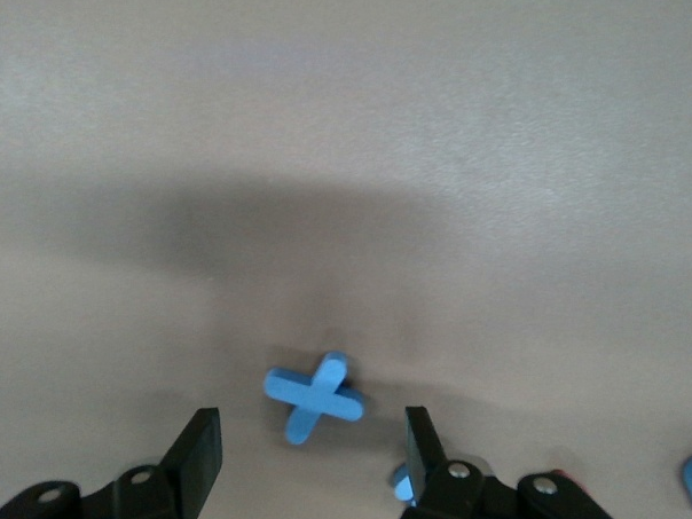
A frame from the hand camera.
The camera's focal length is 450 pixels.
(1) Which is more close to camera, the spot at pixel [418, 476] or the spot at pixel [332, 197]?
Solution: spot at pixel [418, 476]
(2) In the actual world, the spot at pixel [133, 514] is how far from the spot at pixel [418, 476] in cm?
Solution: 7.5
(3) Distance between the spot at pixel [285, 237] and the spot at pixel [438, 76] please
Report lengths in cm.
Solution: 7.6
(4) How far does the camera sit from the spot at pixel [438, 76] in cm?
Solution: 14.9
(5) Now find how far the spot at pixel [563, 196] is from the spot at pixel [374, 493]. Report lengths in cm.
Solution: 13.3
